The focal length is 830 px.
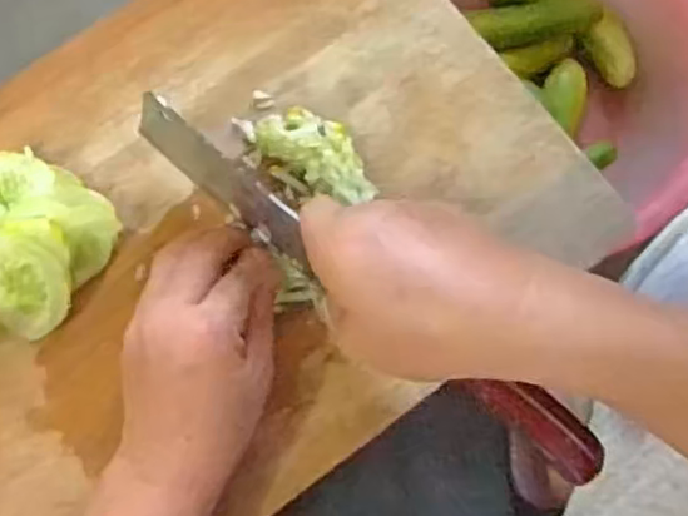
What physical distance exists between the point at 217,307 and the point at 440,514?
1.681ft

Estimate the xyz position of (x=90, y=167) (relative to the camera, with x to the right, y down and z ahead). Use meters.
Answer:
(-0.144, -0.052, 0.463)

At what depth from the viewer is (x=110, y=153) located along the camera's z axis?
18.33 inches

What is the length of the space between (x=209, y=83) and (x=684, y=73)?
0.516 meters

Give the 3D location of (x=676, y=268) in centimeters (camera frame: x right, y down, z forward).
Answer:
(16.0, 0.5, 41.4)

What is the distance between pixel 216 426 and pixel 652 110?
2.020ft

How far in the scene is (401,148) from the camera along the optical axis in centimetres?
47.4

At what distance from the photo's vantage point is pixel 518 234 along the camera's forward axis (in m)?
0.452

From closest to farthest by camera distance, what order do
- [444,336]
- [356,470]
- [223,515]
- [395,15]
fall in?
[444,336], [223,515], [395,15], [356,470]

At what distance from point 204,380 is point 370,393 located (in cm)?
10.1

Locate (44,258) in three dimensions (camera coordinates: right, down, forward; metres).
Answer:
(-0.156, 0.000, 0.426)

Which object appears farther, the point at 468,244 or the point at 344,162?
the point at 344,162

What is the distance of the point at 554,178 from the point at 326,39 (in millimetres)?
153

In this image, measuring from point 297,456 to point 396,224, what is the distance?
0.500 feet

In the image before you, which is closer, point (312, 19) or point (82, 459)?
point (82, 459)

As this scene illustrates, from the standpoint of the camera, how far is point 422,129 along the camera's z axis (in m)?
0.477

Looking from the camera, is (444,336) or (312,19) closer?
(444,336)

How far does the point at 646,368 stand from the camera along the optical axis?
0.321m

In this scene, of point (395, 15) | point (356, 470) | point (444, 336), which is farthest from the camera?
point (356, 470)

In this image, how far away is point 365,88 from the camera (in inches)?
18.87

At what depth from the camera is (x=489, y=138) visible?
47.5cm

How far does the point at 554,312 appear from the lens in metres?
0.329

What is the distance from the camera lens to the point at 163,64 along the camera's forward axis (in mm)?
478
